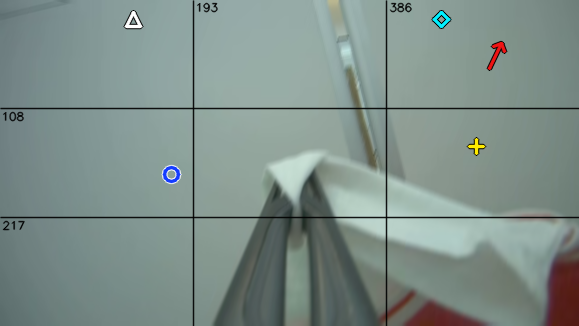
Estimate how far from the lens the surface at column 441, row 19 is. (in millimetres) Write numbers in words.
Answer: four hundred twenty-five millimetres
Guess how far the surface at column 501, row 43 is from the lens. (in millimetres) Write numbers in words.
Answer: four hundred eighteen millimetres
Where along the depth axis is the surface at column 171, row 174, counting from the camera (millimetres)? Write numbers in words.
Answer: four hundred millimetres
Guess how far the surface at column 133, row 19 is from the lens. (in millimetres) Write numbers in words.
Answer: four hundred twenty-six millimetres
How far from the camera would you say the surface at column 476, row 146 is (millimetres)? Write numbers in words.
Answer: three hundred ninety-nine millimetres
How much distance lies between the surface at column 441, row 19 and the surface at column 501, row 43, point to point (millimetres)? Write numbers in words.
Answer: one hundred thirty-one millimetres
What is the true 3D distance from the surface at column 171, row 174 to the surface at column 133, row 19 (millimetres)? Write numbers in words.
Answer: three hundred twenty-one millimetres
